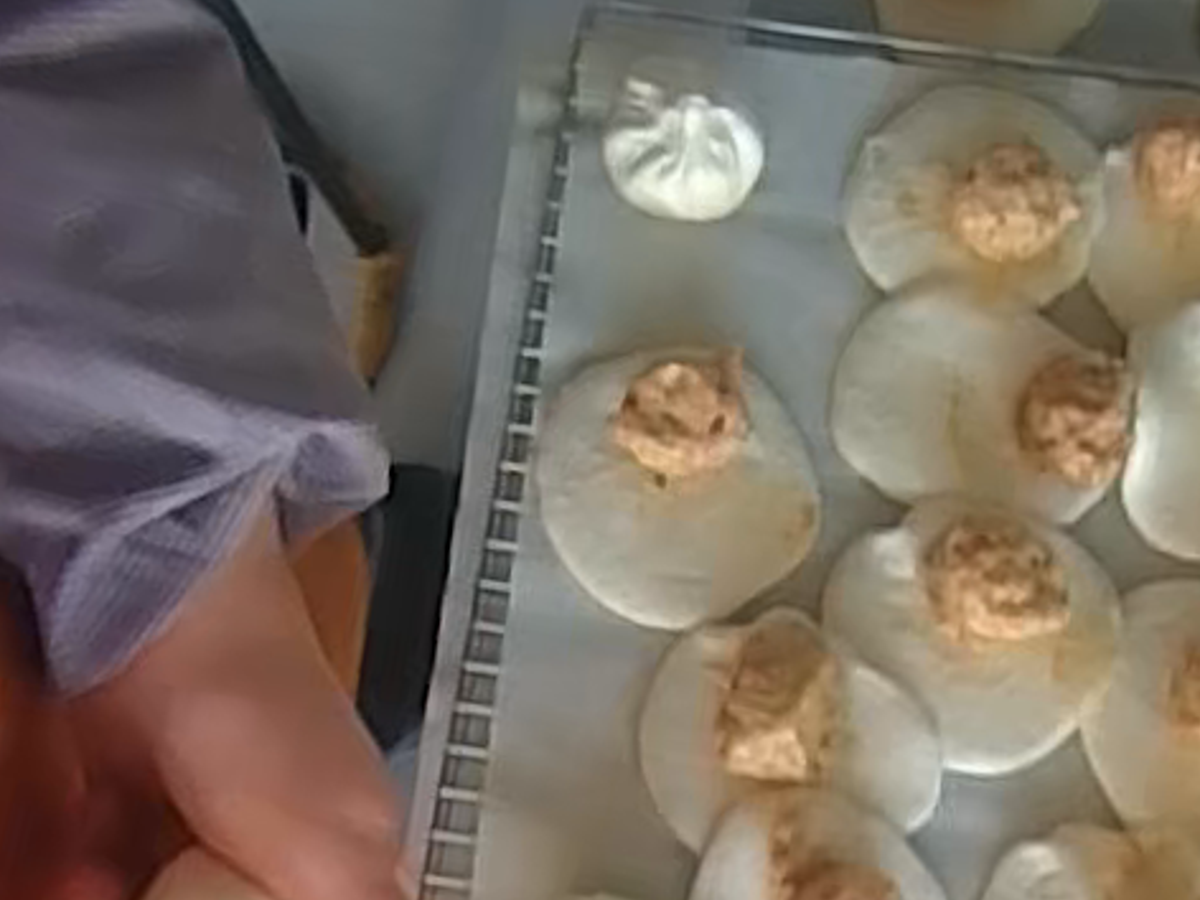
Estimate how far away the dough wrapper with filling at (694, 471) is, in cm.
57.0
